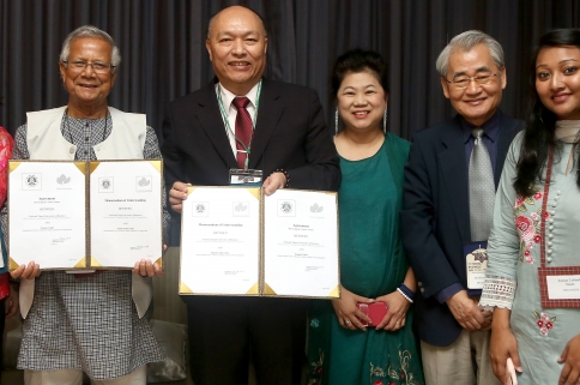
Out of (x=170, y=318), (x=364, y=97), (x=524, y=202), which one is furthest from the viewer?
(x=170, y=318)

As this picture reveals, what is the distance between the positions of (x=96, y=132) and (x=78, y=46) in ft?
1.01

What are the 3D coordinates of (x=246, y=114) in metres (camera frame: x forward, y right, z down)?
(2.35, -0.16, -0.28)

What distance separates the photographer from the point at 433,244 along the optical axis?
227 cm

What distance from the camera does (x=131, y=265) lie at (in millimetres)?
2112

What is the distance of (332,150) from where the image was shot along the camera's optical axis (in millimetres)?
2368

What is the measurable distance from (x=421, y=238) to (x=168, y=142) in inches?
37.5

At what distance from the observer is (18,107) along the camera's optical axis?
2944 millimetres

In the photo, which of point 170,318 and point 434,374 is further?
point 170,318

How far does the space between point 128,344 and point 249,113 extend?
92 centimetres

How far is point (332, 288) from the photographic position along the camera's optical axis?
82.4 inches

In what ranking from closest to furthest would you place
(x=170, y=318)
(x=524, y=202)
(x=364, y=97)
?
(x=524, y=202) → (x=364, y=97) → (x=170, y=318)

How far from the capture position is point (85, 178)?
2097 millimetres

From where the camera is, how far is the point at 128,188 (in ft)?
6.89

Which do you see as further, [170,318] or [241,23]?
[170,318]

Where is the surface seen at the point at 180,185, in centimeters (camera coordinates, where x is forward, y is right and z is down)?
(214, -36, -2)

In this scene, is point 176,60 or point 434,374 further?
point 176,60

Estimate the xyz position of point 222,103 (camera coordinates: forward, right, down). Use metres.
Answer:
(2.36, -0.25, -0.32)

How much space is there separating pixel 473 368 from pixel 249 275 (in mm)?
882

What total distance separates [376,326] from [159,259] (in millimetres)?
828

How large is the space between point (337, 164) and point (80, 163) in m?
0.88

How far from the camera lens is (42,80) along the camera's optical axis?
298cm

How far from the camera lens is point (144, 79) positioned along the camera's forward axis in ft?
10.1
